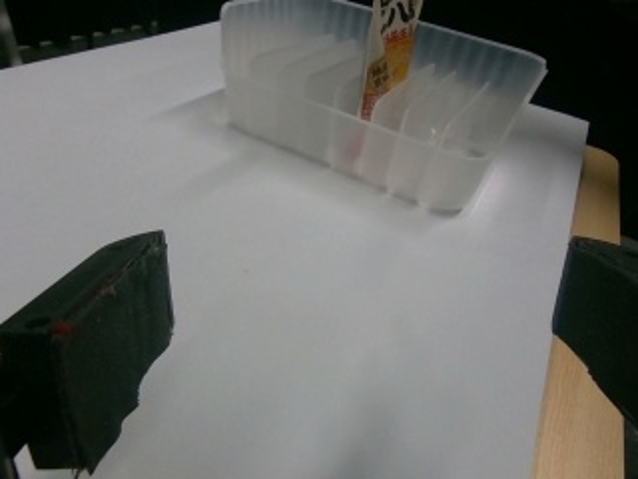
Farther one, the surface at column 379, row 450 or the surface at column 551, row 360? Comparing the surface at column 379, row 450 with the surface at column 551, row 360, the object at greater depth is the surface at column 551, row 360.
Out of the surface at column 455, row 86 and the surface at column 429, row 262, which one is the farther away? Between the surface at column 455, row 86 and the surface at column 429, row 262, the object deeper in the scene is the surface at column 455, row 86.
Judge whether the surface at column 116, row 30 lies more than 300 cm away from the camera. Answer yes or no. no
what depth is the surface at column 202, row 364 at The surface at column 202, row 364 lies at roughly 19.5 cm from the camera.
How far is the surface at column 349, row 28 to the surface at column 202, row 364? Measured point to point, the surface at column 349, row 28 and the surface at column 202, row 364 are 34.3 cm apart.
Between the surface at column 379, row 450 and the surface at column 551, row 360, what's the distance? The segment joining the surface at column 379, row 450 and the surface at column 551, row 360 has a length of 12.6 cm.
What distance is the surface at column 349, row 28 from the camera at? The distance between the camera and the surface at column 349, row 28 comes out to 40.9 cm.
